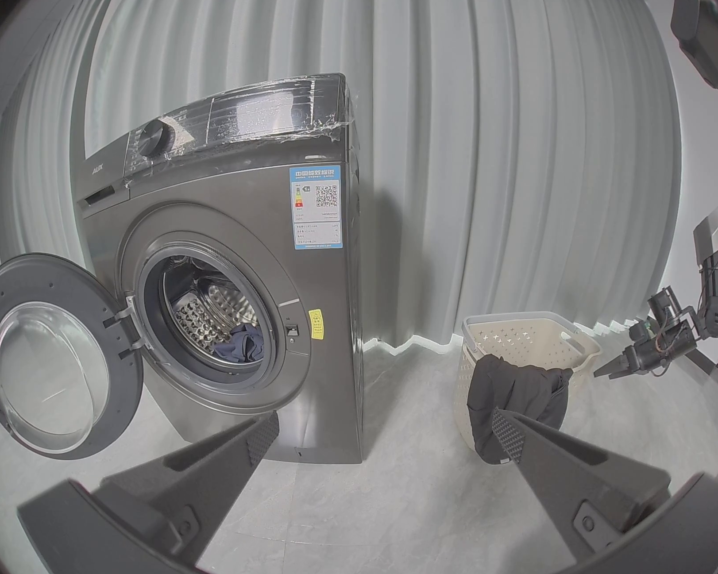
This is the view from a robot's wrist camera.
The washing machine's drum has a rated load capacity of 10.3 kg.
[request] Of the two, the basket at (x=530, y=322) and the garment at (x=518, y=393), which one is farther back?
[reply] The basket.
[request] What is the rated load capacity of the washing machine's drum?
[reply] 10.3 kg
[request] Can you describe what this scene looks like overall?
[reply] A dark grey front-loading washing machine stands with its door open and a dark blue cloth inside. To its right, a cream laundry basket on the pale floor has a black garment hanging over its edge. Light curtains hang behind them, and gripper fingers and part of a robot arm are also in view.
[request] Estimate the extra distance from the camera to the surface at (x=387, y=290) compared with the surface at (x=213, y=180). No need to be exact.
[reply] Approx. 0.68 m.
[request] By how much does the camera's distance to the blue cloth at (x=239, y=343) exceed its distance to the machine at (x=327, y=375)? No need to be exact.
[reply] Approx. 0.11 m.
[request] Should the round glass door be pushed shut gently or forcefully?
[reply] Gently
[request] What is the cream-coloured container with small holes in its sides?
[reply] A laundry basket
